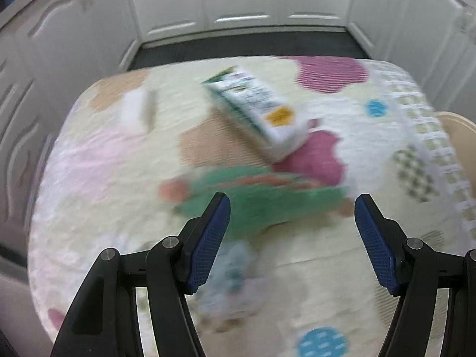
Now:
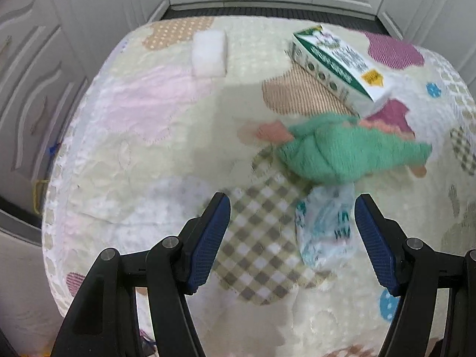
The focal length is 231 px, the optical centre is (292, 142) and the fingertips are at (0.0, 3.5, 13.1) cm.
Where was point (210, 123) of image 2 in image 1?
[136, 181]
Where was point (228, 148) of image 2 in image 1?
[148, 205]
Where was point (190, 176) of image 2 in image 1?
[122, 231]
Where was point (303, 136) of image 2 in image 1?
[198, 194]
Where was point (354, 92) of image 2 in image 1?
[256, 137]
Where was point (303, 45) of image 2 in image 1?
[212, 92]
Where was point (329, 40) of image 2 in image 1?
[237, 83]
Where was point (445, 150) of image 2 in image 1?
[387, 179]
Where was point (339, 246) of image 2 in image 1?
[235, 300]
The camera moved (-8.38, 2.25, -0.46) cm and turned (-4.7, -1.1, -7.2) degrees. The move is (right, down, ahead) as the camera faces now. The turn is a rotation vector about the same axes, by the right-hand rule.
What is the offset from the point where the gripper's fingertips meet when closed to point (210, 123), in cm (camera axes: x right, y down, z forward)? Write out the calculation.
In image 1: (136, 181)
Lens distortion: too large to triangulate
Depth ≈ 20.8 cm
Right of the camera ≈ -7.7 cm
Down from the camera ≈ -1.8 cm
From the fingertips = (right, down, depth) - fingertips = (-7.7, -1.8, 20.8) - (0.0, 3.5, 13.1) = (-7.7, -5.3, 7.7) cm
If I closed now, would that point be between the fingertips? no
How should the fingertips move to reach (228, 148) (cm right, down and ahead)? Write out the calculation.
In image 1: (148, 205)
Lens distortion: too large to triangulate
Depth ≈ 19.6 cm
Right of the camera ≈ -5.6 cm
Down from the camera ≈ 0.5 cm
From the fingertips = (right, down, depth) - fingertips = (-5.6, 0.5, 19.6) - (0.0, 3.5, 13.1) = (-5.6, -3.0, 6.5) cm
If I closed now, would that point be between the fingertips? no
